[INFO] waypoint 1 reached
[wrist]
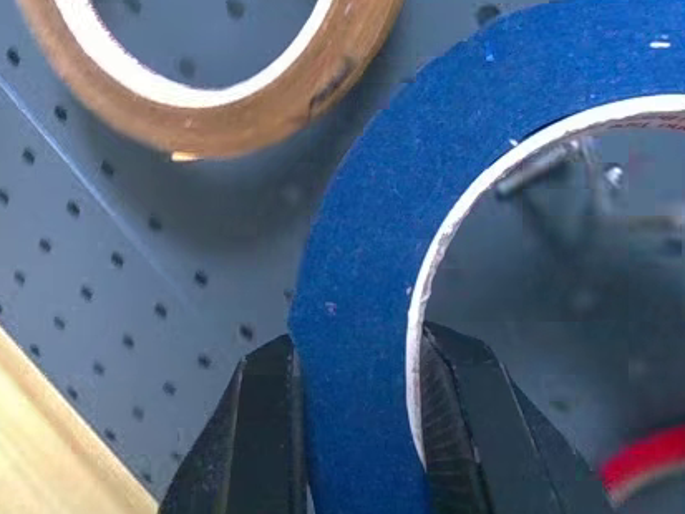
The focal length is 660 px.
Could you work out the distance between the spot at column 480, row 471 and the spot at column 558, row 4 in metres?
0.065 m
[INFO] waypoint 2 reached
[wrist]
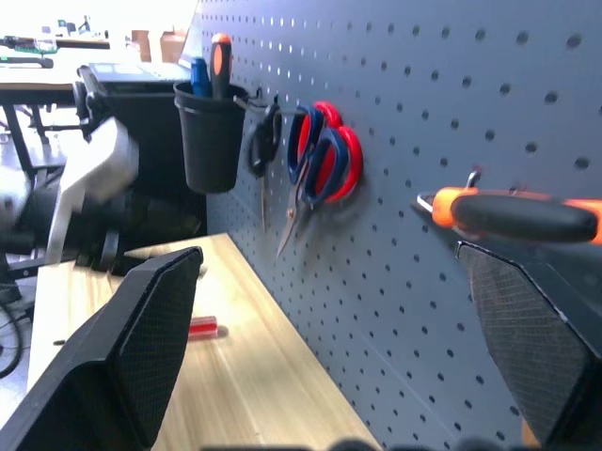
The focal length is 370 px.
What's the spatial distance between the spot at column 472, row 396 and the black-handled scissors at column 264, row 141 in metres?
0.304 m
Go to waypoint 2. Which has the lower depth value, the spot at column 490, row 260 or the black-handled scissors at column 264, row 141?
the spot at column 490, row 260
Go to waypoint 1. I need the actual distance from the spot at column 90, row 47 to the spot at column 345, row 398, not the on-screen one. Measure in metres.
0.142 m
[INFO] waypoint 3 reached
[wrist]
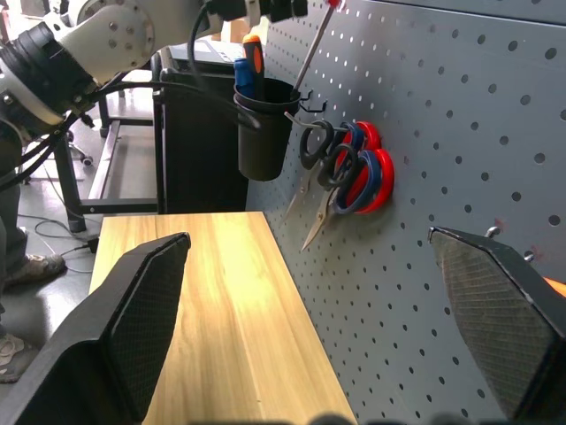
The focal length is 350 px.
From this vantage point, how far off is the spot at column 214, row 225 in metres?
0.636 m
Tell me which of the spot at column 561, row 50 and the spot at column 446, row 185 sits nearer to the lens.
the spot at column 561, row 50
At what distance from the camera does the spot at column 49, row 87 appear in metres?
0.265 m
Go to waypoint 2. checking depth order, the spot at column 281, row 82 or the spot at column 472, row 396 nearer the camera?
the spot at column 472, row 396
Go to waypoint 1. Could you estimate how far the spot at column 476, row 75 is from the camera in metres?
0.094 m
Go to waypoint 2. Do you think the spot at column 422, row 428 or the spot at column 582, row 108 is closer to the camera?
the spot at column 582, row 108
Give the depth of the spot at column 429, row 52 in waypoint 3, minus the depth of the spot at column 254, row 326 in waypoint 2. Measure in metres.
-0.215 m
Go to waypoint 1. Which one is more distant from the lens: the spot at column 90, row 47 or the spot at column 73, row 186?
the spot at column 73, row 186
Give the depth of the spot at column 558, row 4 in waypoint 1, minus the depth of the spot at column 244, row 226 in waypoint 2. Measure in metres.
-0.505 m
